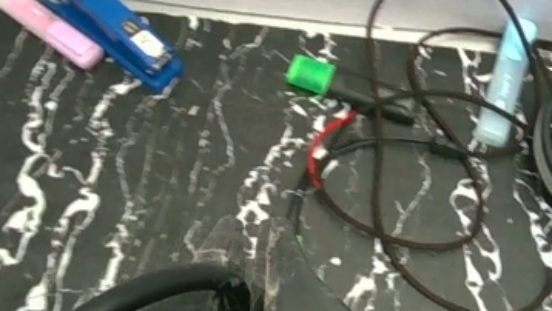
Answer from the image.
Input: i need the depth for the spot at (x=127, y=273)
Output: around 18.7 in
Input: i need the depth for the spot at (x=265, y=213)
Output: around 19.4 in
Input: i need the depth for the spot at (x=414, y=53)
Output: around 21.6 in
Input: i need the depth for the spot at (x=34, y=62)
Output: around 21.8 in
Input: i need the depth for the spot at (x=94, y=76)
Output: around 21.5 in
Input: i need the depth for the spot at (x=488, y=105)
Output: around 20.0 in
